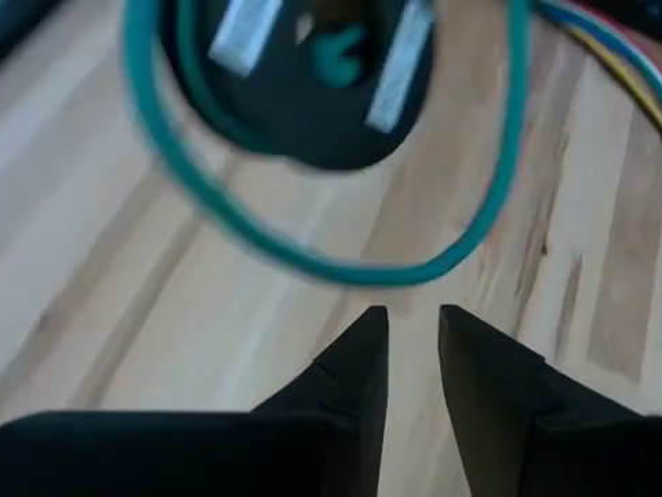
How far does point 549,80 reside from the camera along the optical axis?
1.344ft

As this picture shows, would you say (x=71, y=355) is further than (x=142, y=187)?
No

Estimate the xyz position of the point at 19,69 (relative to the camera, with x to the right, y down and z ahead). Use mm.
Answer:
(-239, -138, 361)

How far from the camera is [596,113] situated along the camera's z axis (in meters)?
0.401

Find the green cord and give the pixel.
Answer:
(342, 274)

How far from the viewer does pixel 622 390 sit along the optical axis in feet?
1.010

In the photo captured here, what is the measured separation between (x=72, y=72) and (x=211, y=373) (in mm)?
263

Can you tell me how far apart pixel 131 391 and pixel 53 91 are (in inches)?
9.38

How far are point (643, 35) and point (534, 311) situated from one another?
338 mm

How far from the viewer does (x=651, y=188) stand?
37.6cm

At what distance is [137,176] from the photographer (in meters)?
0.337

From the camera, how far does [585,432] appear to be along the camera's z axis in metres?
0.044

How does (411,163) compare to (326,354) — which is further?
(411,163)

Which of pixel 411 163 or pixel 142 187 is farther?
pixel 411 163

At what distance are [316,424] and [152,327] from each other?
0.289m

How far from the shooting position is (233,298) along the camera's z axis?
0.310m

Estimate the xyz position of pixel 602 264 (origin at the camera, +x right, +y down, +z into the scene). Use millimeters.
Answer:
(219, 13, 344)

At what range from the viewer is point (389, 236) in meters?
0.336
